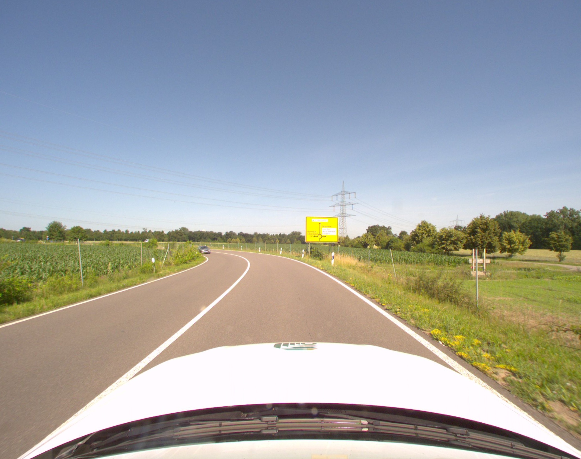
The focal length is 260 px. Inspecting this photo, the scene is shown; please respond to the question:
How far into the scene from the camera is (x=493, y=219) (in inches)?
1581

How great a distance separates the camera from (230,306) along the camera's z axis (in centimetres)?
663

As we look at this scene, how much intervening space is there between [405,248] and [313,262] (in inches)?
1877

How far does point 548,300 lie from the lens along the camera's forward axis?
1212 cm

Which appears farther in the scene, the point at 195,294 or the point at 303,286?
the point at 303,286

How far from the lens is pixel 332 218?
27.4 meters

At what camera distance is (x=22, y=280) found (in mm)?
7235

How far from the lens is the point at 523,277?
19.6 meters

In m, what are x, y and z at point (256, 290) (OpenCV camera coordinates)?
(-1.17, 2.05, 8.92)

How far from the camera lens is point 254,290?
890 centimetres

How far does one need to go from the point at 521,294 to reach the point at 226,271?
16.3 m

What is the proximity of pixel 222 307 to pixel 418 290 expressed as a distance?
21.7 ft

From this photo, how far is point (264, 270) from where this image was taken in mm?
15679

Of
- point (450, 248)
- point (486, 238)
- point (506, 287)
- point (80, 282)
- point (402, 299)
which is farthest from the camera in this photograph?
point (450, 248)

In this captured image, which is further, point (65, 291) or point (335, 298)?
point (65, 291)

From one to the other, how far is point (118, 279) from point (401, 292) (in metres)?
12.5

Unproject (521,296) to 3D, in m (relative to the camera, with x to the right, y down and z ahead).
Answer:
(12.11, 3.47, 13.57)

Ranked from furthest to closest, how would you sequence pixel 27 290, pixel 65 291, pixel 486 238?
pixel 486 238
pixel 65 291
pixel 27 290

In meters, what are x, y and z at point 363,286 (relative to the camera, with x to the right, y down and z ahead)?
(2.53, 1.95, 9.00)

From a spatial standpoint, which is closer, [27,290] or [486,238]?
[27,290]

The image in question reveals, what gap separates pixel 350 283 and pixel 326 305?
3.74m

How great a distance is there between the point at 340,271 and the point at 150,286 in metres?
8.97

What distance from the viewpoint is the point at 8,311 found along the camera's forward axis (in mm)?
6400
